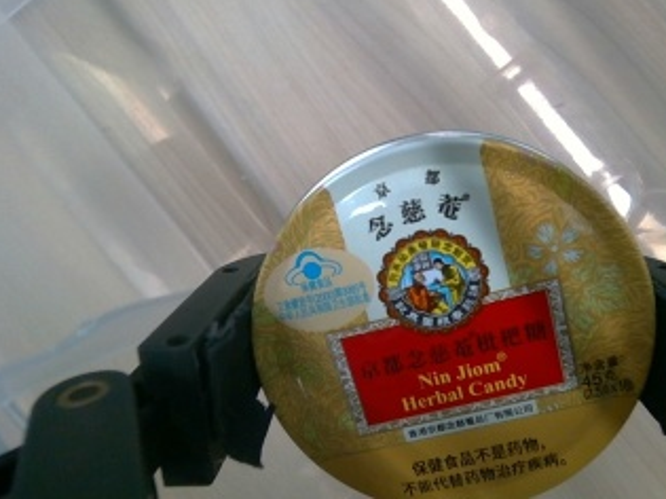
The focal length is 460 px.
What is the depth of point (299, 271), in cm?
6.7
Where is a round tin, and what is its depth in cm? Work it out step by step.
Pixel: (453, 313)
Edge pixels: (254, 315), (652, 315)
Size in pixels = 652 - 254 = 398 px
True size ≈ 6.0 cm
Distance = focal length × true size / size in pixels = 460 × 6.0 / 398 = 6.9 cm
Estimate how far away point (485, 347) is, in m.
0.07
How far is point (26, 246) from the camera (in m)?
0.16
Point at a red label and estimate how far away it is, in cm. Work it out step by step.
Pixel: (421, 373)
Edge pixels: (356, 384), (555, 336)
Size in pixels = √((555 - 356)² + (384 - 336)²) = 205 px
True size ≈ 3.1 cm
Distance = focal length × true size / size in pixels = 460 × 3.1 / 205 = 7.0 cm
